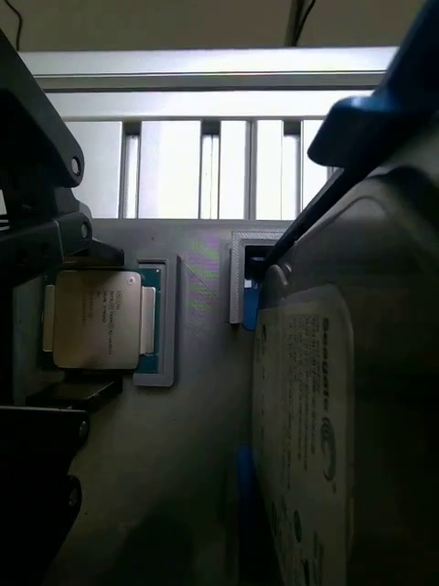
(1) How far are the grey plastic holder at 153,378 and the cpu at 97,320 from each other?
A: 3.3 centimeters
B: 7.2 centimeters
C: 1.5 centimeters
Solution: A
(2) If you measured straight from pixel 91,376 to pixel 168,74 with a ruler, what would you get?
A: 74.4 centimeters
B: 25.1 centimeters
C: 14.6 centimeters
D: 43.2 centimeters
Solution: C
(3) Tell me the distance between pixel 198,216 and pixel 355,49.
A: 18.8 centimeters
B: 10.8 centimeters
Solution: B
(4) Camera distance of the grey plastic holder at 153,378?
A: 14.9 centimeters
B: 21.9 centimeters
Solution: A
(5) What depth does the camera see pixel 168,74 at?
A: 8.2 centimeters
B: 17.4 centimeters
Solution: B
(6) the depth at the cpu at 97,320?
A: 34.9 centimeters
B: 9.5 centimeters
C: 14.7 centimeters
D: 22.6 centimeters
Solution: C
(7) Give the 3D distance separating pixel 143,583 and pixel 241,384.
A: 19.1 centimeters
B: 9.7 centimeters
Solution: B
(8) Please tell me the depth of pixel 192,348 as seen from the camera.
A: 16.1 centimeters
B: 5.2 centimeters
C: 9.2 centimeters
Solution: A
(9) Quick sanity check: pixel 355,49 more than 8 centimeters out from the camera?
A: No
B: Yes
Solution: B
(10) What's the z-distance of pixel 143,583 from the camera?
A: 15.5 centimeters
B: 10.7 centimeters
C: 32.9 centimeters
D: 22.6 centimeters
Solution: A
